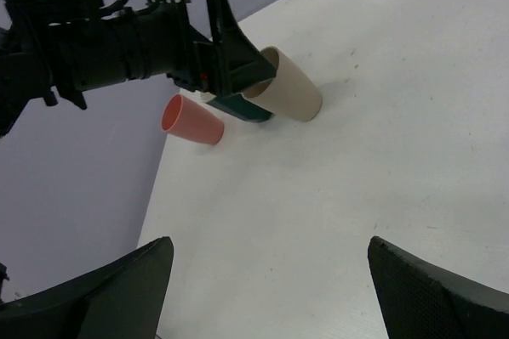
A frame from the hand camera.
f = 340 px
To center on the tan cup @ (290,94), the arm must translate right.
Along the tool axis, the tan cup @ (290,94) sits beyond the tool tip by three hundred nine millimetres.
